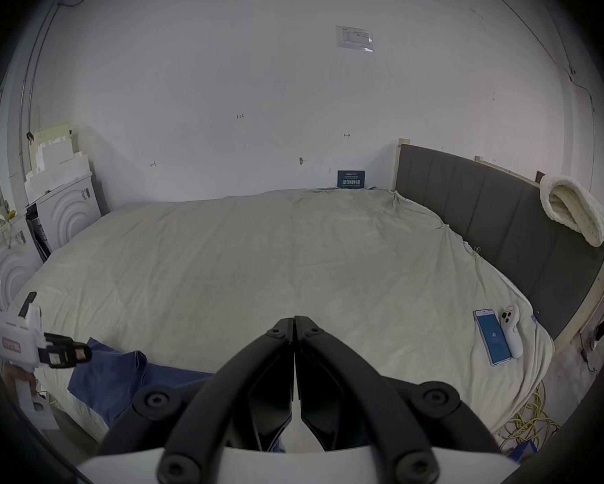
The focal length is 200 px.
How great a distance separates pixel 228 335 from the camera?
34.8 cm

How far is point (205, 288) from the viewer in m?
0.451

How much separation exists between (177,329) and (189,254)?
290mm

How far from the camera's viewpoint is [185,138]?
945mm

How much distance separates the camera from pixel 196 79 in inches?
29.95

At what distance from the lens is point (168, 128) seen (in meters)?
0.892

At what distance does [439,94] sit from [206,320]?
1699mm

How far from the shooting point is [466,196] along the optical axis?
0.530 meters

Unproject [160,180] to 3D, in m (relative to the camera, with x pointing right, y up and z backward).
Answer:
(-0.956, 0.403, -1.055)

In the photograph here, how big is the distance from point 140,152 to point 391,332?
159.8 cm

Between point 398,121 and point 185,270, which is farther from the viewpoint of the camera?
point 398,121

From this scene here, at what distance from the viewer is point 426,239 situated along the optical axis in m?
0.595

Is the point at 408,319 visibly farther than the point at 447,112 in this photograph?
No

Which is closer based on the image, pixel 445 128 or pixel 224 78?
pixel 224 78

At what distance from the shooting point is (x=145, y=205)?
40.75 inches

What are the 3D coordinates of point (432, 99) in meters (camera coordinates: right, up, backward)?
(0.883, 0.931, -0.884)

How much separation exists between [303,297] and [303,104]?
1008 mm
